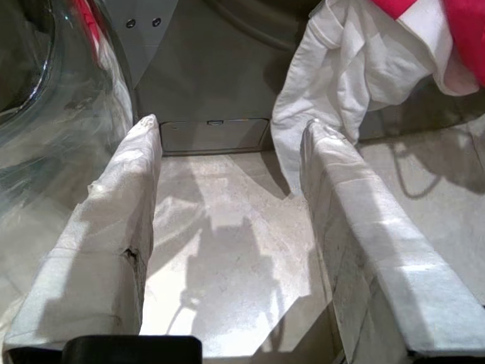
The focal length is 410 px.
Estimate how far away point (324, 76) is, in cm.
35.9
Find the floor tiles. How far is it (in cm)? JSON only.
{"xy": [224, 243], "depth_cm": 69.4}
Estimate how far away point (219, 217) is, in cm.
70.8
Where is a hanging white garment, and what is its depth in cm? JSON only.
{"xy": [344, 67], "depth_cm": 32.4}
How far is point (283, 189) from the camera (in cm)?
72.8
